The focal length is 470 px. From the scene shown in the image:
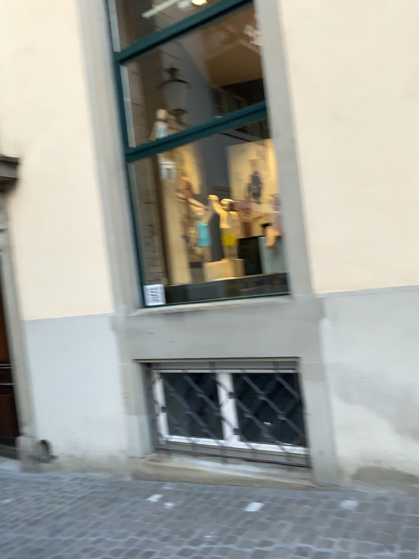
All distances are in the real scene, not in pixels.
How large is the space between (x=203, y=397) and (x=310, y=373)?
1261 mm

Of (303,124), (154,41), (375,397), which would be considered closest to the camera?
(375,397)

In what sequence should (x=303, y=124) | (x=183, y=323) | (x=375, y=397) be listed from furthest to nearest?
1. (x=183, y=323)
2. (x=303, y=124)
3. (x=375, y=397)

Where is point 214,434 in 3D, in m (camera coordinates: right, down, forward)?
(0.04, 1.29, 3.73)

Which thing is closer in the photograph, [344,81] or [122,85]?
[344,81]

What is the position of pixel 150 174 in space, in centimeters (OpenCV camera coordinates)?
(-57, -97, 457)

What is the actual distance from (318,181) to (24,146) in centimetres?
314

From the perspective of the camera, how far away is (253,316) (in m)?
3.34

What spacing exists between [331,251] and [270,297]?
1066 mm

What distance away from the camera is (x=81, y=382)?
14.4ft

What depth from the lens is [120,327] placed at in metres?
4.05

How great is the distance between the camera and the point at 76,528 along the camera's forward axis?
10.6ft

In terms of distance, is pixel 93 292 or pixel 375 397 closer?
pixel 375 397

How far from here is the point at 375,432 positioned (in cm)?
288

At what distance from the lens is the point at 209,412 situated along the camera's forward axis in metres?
3.83

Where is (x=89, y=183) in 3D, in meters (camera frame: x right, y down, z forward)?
(-1.08, -0.81, 4.22)

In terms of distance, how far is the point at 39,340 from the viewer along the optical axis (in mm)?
4711

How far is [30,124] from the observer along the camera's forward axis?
4613mm

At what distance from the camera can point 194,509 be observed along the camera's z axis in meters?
3.19

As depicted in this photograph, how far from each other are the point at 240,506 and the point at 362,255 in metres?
1.82

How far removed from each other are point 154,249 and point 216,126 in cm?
141

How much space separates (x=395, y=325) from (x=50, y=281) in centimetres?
322
